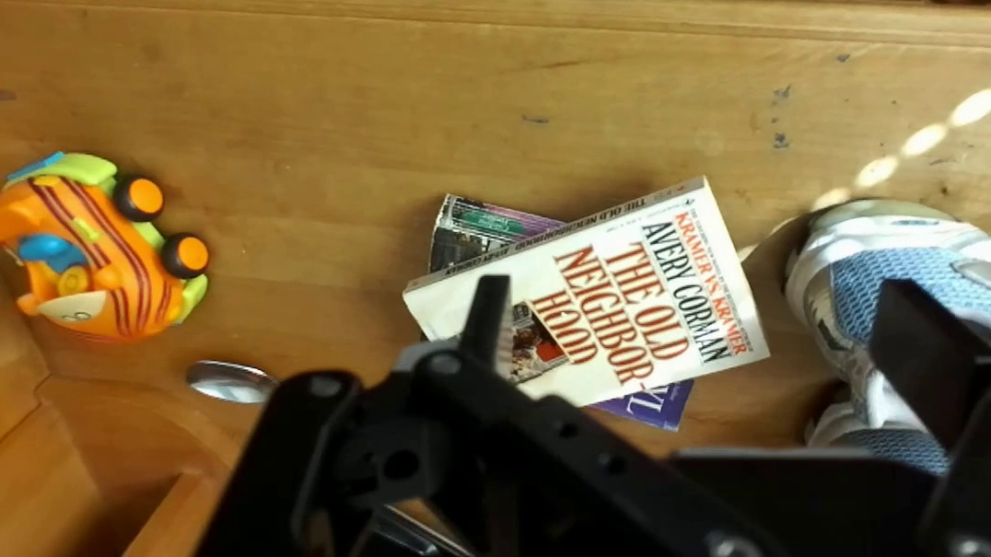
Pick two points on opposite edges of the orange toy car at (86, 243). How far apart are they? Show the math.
Actual size ≈ 11.7 cm
Edge pixels: (26, 168), (157, 332)
Apparent size = √((157 − 26)² + (332 − 168)²) = 210 px
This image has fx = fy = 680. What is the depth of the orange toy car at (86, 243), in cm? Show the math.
Depth = focal length × actual size / apparent size = 680 × 11.7 / 210 = 37.9 cm
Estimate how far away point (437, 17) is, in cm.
34.6
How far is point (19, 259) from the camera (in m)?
0.397
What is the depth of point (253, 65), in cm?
37.0
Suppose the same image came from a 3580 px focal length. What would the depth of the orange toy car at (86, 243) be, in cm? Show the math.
Depth = focal length × actual size / apparent size = 3580 × 11.7 / 210 = 199.5 cm
